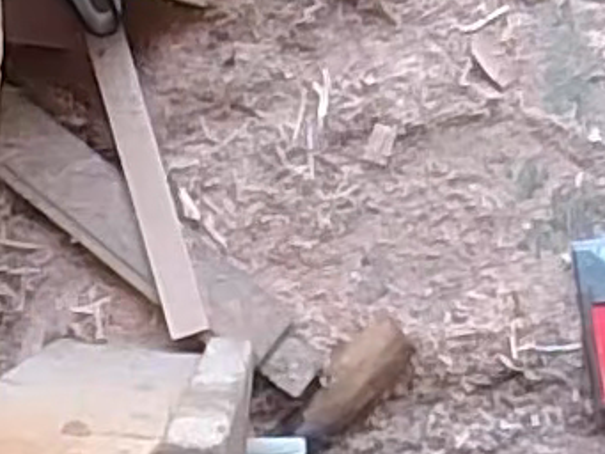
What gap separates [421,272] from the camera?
2.736 feet

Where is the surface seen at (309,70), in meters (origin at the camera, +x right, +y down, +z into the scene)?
(0.005, -0.121, 0.828)

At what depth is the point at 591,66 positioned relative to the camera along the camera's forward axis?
32.63 inches

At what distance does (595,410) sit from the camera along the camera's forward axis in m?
0.83

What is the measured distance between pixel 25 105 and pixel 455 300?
35.4 centimetres

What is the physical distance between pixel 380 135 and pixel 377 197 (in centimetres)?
4.7

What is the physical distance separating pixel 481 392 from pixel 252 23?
32.9cm

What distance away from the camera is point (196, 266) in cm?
78.4

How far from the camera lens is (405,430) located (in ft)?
2.73

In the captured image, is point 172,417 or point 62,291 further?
point 62,291

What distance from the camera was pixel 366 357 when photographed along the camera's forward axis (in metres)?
0.80

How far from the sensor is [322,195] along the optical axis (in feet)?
2.72

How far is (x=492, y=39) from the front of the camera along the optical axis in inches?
32.65

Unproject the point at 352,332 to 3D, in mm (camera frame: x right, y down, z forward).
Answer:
(37, 79, 827)

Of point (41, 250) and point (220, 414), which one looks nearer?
point (220, 414)

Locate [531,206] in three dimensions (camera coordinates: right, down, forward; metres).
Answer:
(0.174, -0.016, 0.835)

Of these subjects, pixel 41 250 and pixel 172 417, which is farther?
pixel 41 250

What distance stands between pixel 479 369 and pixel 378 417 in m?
0.08

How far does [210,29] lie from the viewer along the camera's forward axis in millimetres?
825

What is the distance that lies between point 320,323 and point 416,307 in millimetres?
74

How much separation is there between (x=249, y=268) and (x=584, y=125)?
10.92 inches
